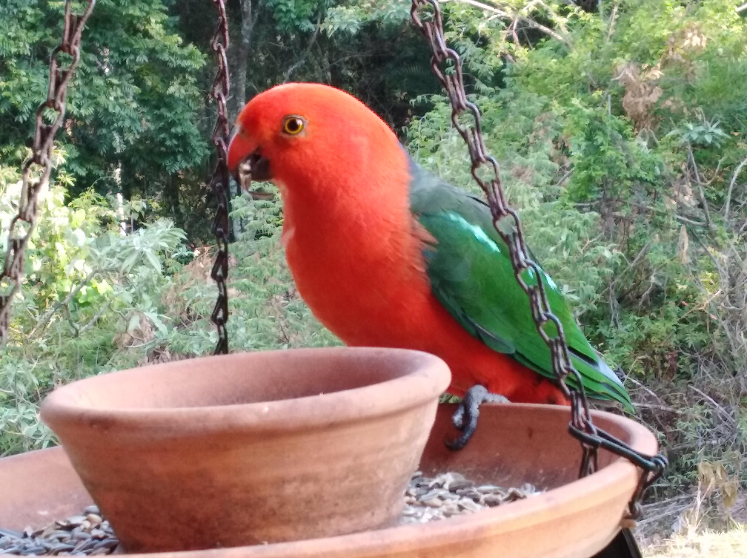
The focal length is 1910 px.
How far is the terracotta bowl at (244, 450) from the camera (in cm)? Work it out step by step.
Opposite edges: (40, 417), (450, 378)
True size ≈ 15.7 cm
Apparent size = √((450 - 40)² + (417 - 378)²) = 412 px
Depth = focal length × true size / apparent size = 1910 × 15.7 / 412 = 72.8 cm
